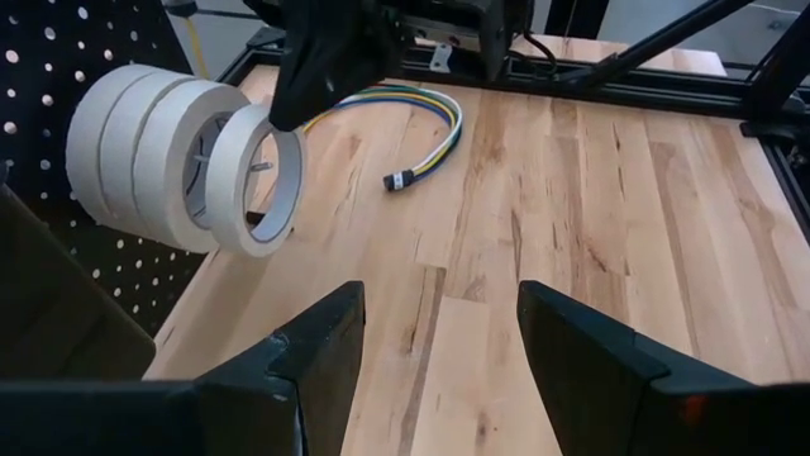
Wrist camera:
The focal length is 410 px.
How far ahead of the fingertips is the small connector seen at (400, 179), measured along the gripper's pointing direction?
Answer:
approximately 14.4 inches
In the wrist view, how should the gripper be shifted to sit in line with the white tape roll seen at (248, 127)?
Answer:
4.2 inches to the left / 1.2 inches up
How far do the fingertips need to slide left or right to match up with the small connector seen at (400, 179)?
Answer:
0.8 inches to the left
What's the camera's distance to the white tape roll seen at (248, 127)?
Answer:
approximately 9.6 inches
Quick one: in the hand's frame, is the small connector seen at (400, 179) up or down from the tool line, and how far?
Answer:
1.9 inches down
